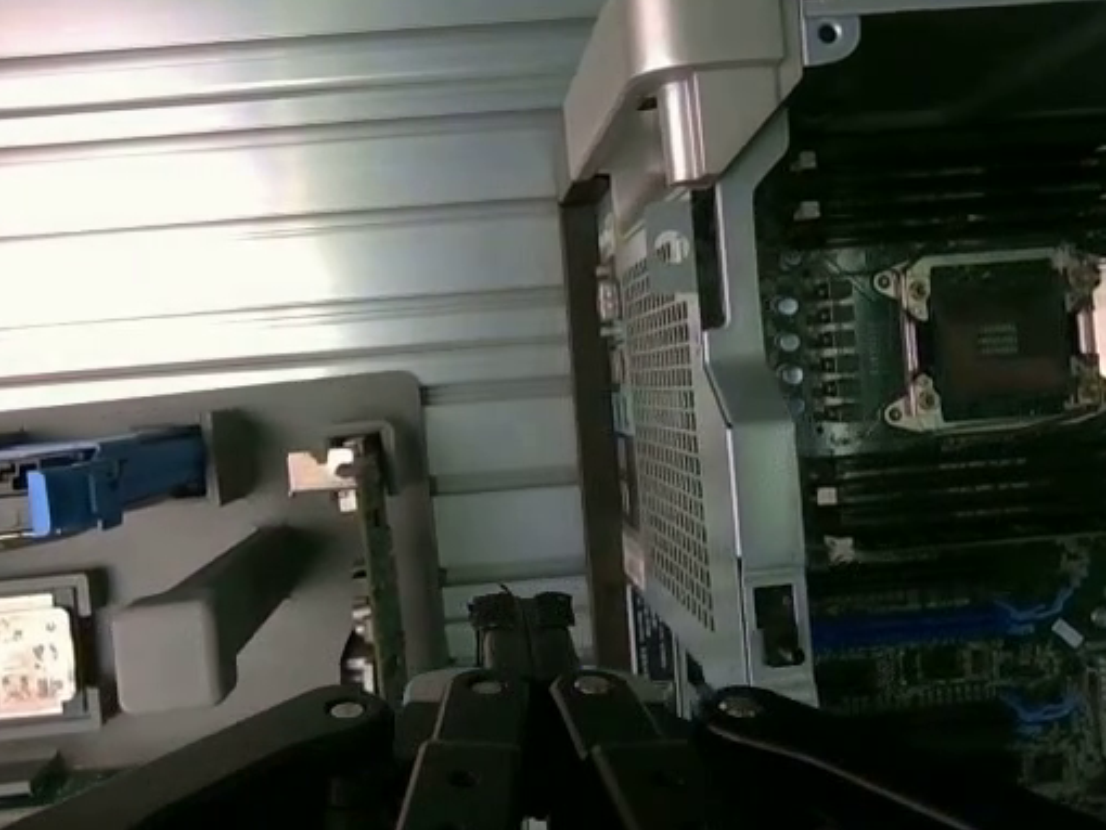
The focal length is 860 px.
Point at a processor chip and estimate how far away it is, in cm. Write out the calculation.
Pixel: (18, 640)
Edge pixels: (15, 598), (26, 716)
Span in the image = sqrt((26 - 15)^2 + (716 - 598)^2) = 119 px
Physical span ≈ 4.9 cm
Distance = focal length * physical span / span in the image = 860 * 4.9 / 119 = 35.4 cm
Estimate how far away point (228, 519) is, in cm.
36.8
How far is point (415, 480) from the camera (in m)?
0.369
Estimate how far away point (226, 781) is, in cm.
8.6
